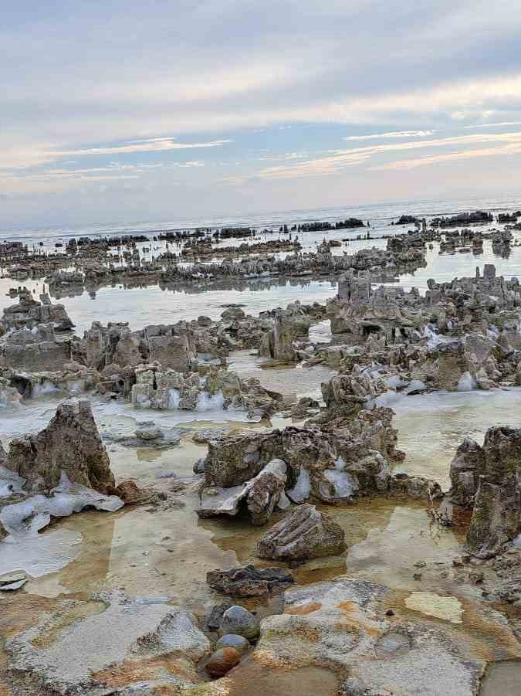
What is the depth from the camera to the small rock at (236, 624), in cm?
475.2
